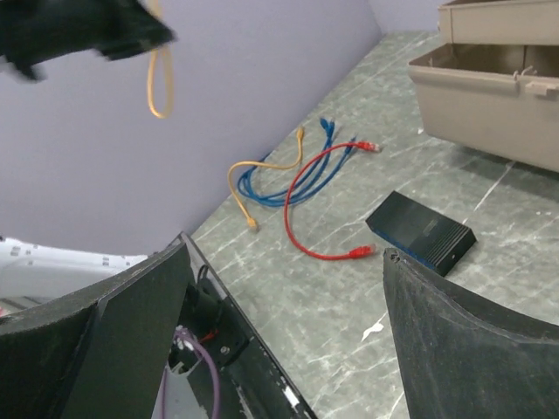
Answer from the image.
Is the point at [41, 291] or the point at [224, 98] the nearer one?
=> For the point at [41, 291] versus the point at [224, 98], closer to the camera is the point at [41, 291].
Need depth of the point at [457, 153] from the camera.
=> Looking through the camera, the point at [457, 153] is about 0.569m away.
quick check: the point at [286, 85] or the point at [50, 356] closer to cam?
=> Comparing the point at [286, 85] with the point at [50, 356], the nearer to the camera is the point at [50, 356].
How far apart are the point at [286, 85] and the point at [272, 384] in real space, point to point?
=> The distance from the point at [286, 85] to the point at [272, 384] is 0.643m.
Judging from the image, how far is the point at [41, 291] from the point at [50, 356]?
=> From the point at [41, 291] to the point at [50, 356] it is 0.499m.
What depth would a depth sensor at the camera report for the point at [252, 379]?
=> Along the camera's viewing axis, the point at [252, 379] is 0.537m out.
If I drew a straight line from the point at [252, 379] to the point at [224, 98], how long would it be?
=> The straight-line distance between the point at [252, 379] and the point at [224, 98] is 0.566m.
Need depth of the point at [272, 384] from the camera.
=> The camera's distance to the point at [272, 384] comes out to 0.512m.
